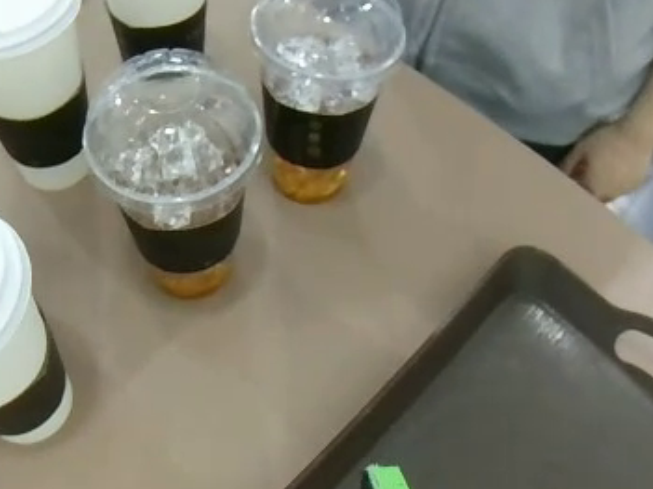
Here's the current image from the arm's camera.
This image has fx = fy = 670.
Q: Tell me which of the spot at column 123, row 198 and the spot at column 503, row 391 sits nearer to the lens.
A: The spot at column 123, row 198.
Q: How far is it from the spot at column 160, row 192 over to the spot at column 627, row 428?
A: That's roughly 346 mm.
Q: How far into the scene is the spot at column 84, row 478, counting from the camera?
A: About 374 mm from the camera.
